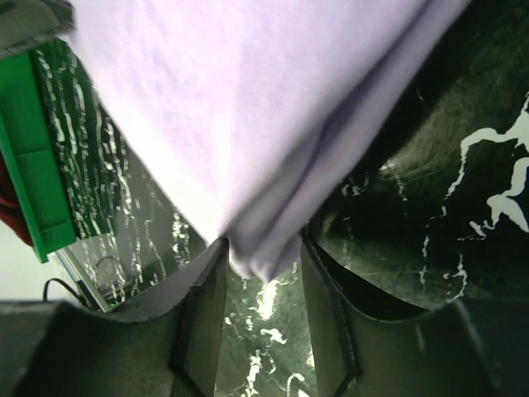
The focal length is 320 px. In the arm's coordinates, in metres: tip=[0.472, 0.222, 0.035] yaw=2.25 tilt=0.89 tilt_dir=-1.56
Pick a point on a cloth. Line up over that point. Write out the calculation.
Cloth: pixel (249, 103)
Where the gripper would land: (263, 244)
Offset right in the picture ≈ -0.001 m
Offset up in the picture ≈ 0.062 m
Picture right, in the arm's axes = (cos(yaw), sin(yaw)) = (cos(2.25), sin(2.25)) = (-0.628, 0.778)
Picture up, in the arm's axes = (-sin(yaw), cos(yaw)) = (-0.778, -0.628)
Move = offset right · picture right + offset up · picture up = -0.001 · (-0.628, 0.778) + 0.062 · (-0.778, -0.628) = (-0.048, -0.040) m
Target = tip + move = (0.472, 0.222) + (-0.048, -0.040) = (0.424, 0.182) m
Length of the move = √((-0.048)² + (-0.040)²) = 0.062 m
Lined up before the move (within 0.02 m)? 0.062 ≥ 0.02, so no
